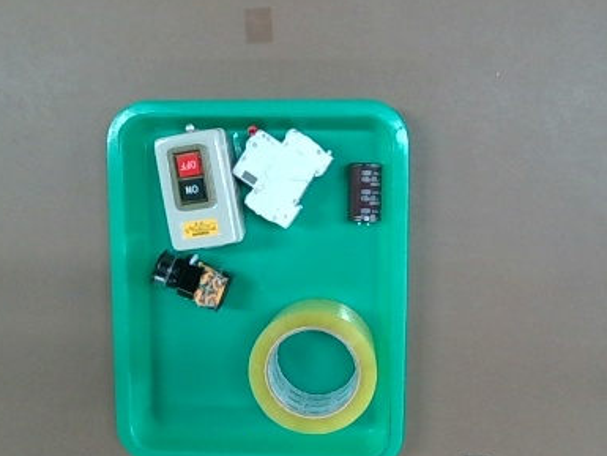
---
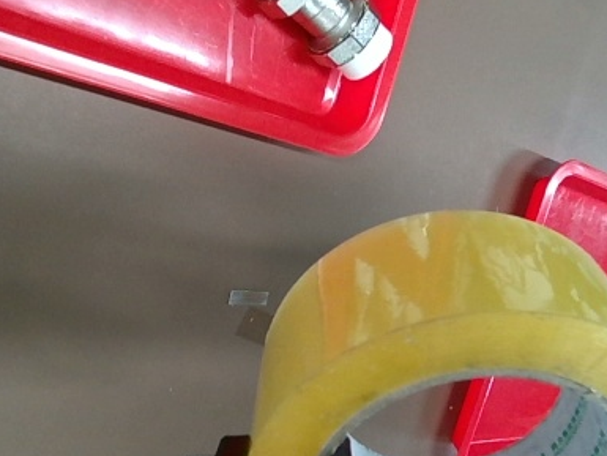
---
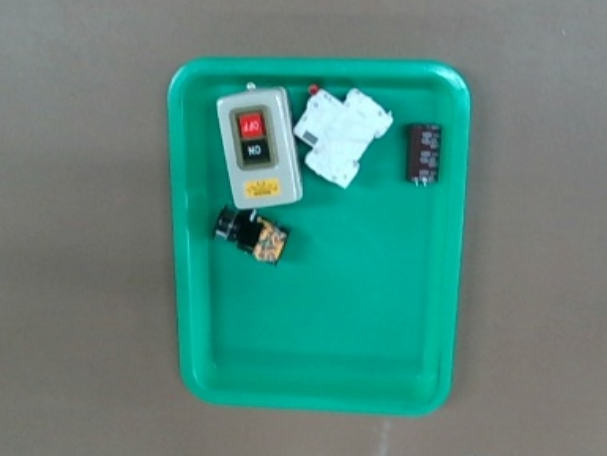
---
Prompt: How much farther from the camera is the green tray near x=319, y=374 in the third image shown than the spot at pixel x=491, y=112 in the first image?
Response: 8.2 centimeters

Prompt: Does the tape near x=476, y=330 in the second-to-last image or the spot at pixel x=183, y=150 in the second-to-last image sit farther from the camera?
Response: the spot at pixel x=183, y=150 in the second-to-last image

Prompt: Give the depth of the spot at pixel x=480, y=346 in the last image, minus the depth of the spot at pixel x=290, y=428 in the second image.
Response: 46.3 centimeters

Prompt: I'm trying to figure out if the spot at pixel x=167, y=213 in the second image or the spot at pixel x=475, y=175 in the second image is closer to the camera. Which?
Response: the spot at pixel x=167, y=213 in the second image

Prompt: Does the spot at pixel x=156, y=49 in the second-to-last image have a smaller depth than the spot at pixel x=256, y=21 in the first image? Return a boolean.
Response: true

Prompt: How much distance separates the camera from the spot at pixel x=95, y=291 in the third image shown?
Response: 62.9 centimeters

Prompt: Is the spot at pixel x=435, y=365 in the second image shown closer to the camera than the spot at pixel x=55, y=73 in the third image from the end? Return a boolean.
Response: true

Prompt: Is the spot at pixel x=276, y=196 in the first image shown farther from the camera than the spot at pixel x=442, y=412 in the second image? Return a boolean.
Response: false

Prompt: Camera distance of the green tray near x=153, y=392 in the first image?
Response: 58.9 centimeters

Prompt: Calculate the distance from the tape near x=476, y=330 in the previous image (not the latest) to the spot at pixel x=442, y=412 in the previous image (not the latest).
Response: 52.7 centimeters

